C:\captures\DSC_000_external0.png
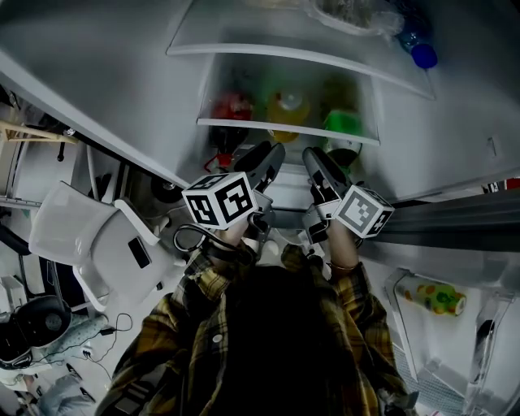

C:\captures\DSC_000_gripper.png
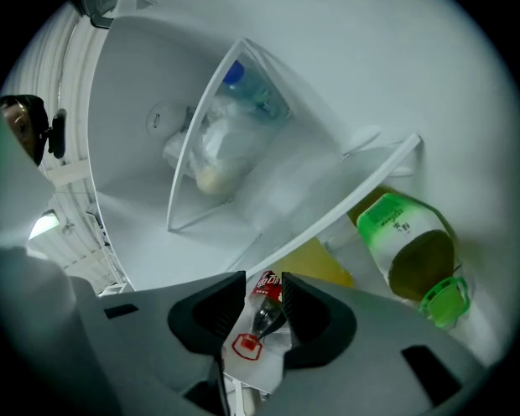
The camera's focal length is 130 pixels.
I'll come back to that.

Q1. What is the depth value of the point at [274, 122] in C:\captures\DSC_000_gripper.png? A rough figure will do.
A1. I'd say 30 cm.

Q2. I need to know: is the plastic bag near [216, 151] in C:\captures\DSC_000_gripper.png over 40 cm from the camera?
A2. no

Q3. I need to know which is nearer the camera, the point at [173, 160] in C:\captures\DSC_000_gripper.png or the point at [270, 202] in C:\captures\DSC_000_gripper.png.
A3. That would be the point at [173, 160] in C:\captures\DSC_000_gripper.png.

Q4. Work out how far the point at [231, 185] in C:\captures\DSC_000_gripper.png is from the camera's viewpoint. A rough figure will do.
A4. 42 cm.

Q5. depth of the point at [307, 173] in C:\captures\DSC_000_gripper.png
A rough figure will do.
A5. Roughly 36 cm.

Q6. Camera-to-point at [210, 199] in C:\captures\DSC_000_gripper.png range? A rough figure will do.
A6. Looks like 46 cm.

